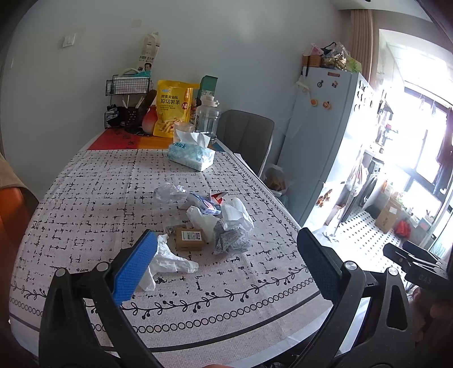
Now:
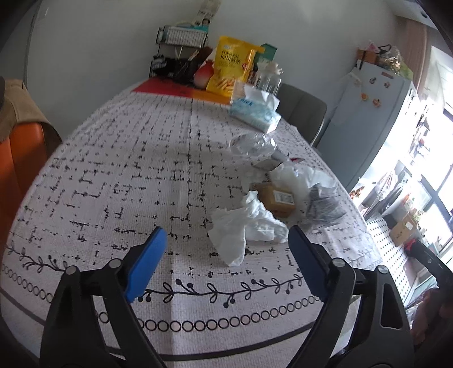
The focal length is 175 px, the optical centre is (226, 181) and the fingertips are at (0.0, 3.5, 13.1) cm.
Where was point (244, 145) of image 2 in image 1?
[163, 195]
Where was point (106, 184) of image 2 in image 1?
[69, 239]
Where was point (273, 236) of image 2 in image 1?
[176, 268]
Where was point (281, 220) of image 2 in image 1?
[192, 254]
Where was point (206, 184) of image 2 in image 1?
[135, 231]
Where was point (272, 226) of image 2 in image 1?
[172, 261]
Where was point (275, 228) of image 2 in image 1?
[176, 262]
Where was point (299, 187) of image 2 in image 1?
[207, 224]
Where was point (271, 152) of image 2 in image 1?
[185, 196]
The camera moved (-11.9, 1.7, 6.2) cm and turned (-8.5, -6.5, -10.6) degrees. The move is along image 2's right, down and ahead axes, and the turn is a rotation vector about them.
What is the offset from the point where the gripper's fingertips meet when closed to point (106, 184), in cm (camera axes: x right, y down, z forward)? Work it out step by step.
In image 1: (69, 239)
Lens distortion: too large to triangulate
Depth ≈ 19.3 cm
Right of the camera ≈ -16.0 cm
Down from the camera ≈ 0.4 cm
Offset = (right, down, depth) − fingertips = (-16.0, 0.4, 19.3) − (0.0, 3.5, 13.1) = (-16.0, -3.1, 6.2) cm
Between the fingers? no
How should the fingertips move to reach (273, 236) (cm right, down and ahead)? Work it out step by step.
In image 1: (176, 268)
Lens distortion: too large to triangulate
Depth ≈ 18.7 cm
Right of the camera ≈ 5.4 cm
Down from the camera ≈ 6.3 cm
Offset = (right, down, depth) − fingertips = (5.4, 6.3, 18.7) − (0.0, 3.5, 13.1) = (5.4, 2.8, 5.6) cm
Between the fingers? no
